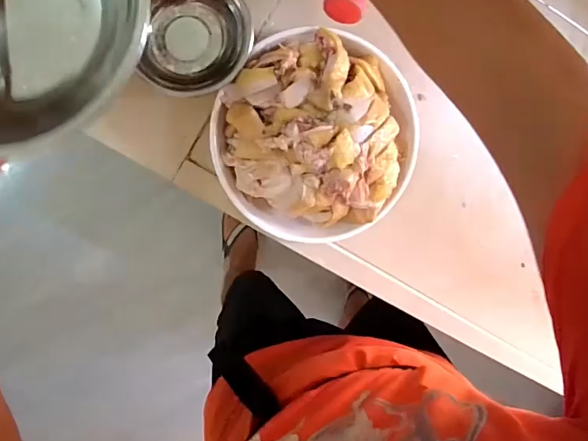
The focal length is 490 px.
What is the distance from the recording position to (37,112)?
353mm

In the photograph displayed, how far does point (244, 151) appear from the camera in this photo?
48.1 cm

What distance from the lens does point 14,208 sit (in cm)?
122.2

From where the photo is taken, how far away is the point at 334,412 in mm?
379

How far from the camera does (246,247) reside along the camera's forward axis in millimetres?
1310

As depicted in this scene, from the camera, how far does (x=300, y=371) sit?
48.8 centimetres

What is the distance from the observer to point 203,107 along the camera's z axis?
50.8cm

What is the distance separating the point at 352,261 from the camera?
585 mm

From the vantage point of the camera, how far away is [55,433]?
4.841 feet
